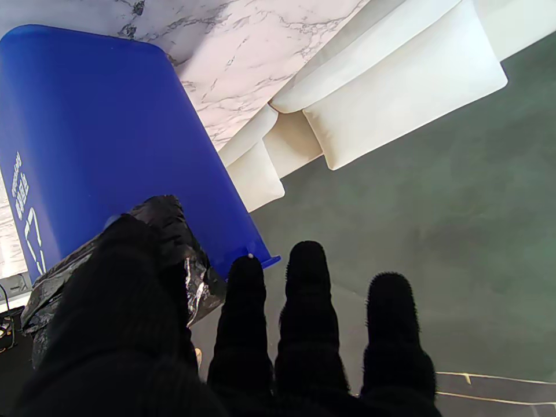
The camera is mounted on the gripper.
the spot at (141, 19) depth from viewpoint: 11 in
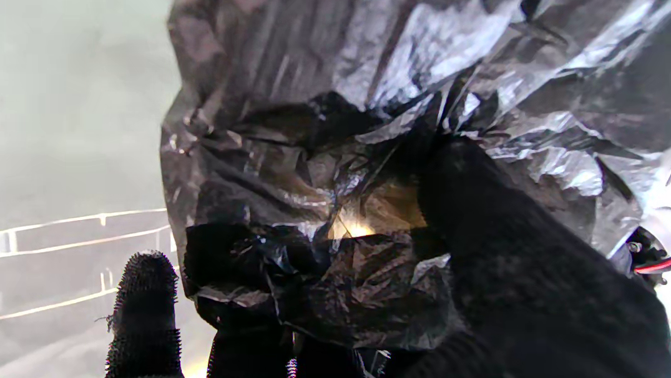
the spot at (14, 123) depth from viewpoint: 15 in
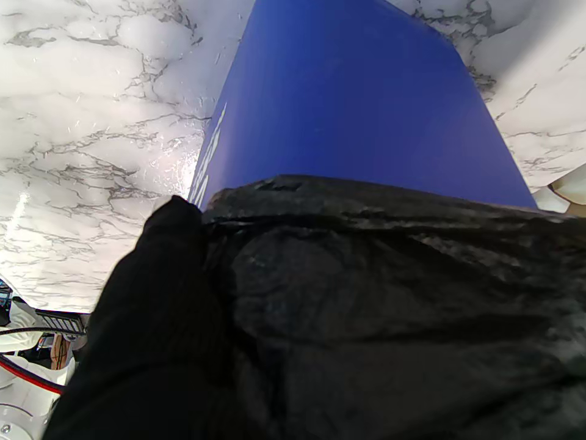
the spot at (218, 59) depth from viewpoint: 10 in
